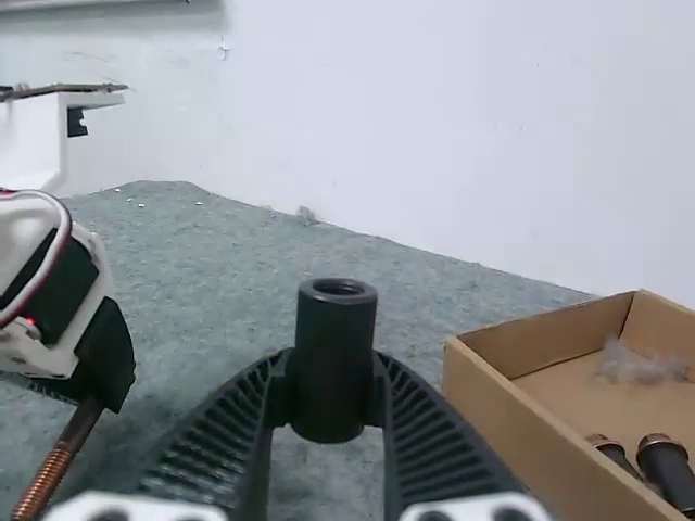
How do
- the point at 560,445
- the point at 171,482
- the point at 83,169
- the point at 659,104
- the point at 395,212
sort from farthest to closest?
1. the point at 83,169
2. the point at 395,212
3. the point at 659,104
4. the point at 560,445
5. the point at 171,482

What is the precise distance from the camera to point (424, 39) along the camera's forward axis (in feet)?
1.358

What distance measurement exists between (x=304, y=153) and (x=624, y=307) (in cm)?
34.0

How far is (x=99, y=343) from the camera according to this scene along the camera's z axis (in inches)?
6.55

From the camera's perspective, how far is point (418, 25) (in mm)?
412

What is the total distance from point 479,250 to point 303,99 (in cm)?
23.3

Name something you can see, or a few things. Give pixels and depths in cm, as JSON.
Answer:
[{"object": "sleeve", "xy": [337, 352], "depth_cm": 11.4}]

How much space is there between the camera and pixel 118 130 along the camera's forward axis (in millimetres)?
687

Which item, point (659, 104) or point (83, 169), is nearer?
point (659, 104)

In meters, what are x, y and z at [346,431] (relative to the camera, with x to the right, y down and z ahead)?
(0.001, 0.042, 0.119)

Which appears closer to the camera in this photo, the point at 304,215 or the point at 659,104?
the point at 659,104

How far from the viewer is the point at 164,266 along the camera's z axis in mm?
406

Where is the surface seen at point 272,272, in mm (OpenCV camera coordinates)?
(-58, 13, 399)

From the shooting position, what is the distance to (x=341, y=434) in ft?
0.391

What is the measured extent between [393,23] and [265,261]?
0.232 meters

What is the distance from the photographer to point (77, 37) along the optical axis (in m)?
0.668

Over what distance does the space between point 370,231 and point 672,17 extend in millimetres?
295

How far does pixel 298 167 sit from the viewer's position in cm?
53.5
